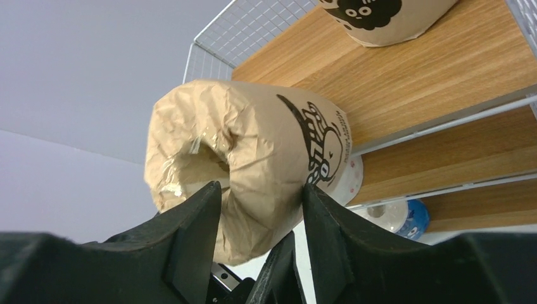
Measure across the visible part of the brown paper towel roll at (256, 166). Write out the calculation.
Real span ~ 9.5 cm
Endpoints: (186, 83), (300, 219)
Apparent span = sqrt((300 - 186)**2 + (219 - 83)**2) = 177 px
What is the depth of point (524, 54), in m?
0.151
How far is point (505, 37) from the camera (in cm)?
16.0
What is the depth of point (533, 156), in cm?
25.5
